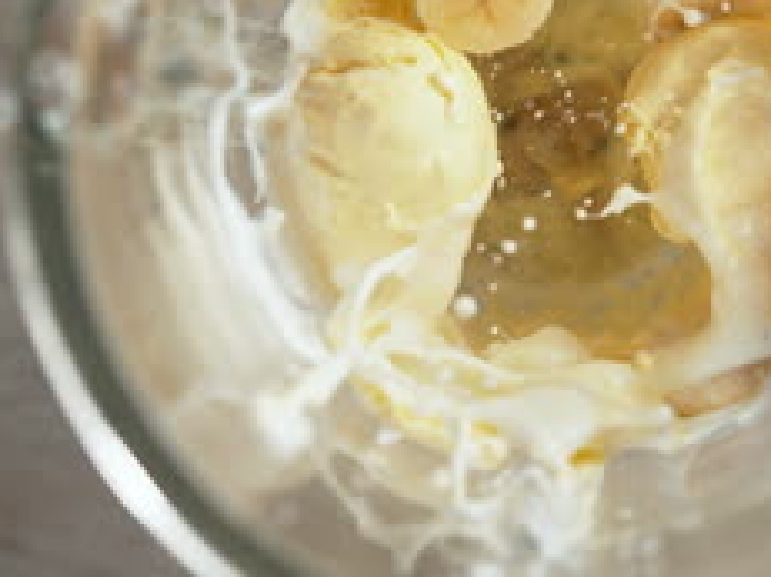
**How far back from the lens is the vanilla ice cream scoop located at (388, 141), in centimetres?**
47.1 cm

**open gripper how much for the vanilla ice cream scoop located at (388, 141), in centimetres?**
5.2 cm

